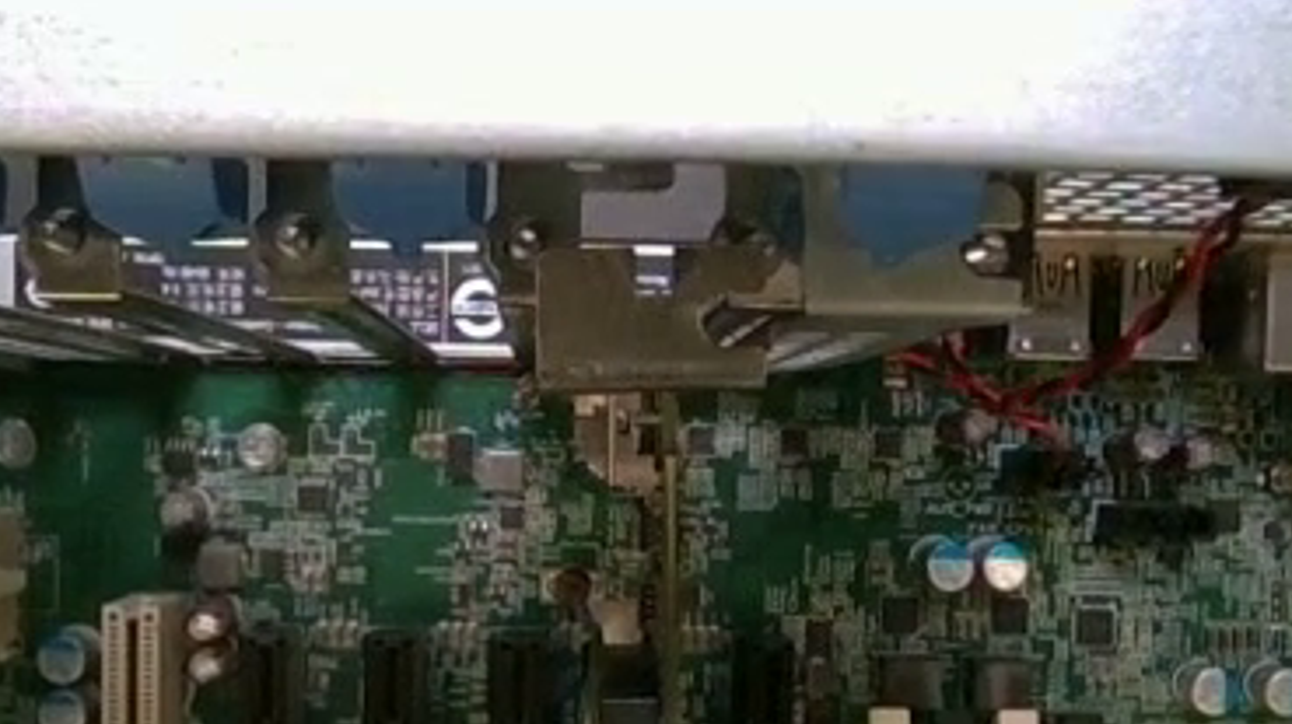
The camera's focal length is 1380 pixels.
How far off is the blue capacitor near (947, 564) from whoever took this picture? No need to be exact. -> 22 cm.
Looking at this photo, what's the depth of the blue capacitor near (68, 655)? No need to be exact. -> 23 cm.
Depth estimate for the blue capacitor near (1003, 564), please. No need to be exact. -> 22 cm.
